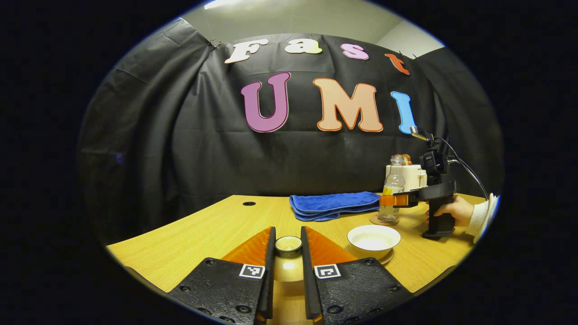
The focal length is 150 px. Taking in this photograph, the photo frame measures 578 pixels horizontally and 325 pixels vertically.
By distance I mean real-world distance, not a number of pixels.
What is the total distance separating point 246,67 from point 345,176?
34.26 inches

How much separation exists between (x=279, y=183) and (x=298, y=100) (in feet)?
1.493

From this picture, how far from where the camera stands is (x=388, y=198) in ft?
0.906

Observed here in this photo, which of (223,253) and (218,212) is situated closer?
(223,253)

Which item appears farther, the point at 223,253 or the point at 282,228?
the point at 282,228

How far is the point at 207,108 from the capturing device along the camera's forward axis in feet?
1.940

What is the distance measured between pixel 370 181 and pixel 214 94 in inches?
36.80

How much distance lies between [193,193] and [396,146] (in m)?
1.006

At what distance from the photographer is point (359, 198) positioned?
1.467 ft

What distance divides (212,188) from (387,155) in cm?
87.8

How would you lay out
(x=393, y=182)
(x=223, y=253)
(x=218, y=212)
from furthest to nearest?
(x=218, y=212)
(x=393, y=182)
(x=223, y=253)

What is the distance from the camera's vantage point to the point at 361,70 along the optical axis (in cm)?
57.5

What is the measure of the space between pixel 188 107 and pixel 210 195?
19.42 inches

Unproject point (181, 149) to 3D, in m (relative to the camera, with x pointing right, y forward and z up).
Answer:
(-0.456, 0.495, 0.075)

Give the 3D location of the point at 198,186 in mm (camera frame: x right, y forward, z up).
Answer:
(-409, 562, -112)

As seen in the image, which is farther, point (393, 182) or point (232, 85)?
point (232, 85)

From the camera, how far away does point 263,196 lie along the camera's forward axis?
2.216ft

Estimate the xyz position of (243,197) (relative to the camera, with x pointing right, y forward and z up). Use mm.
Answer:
(-210, 642, -176)

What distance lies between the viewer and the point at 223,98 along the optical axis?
0.626 metres

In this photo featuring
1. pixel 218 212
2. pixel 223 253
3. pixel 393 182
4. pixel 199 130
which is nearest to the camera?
pixel 223 253

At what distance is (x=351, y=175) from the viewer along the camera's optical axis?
0.622 m

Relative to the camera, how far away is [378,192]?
0.611 metres

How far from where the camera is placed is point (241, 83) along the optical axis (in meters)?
0.640
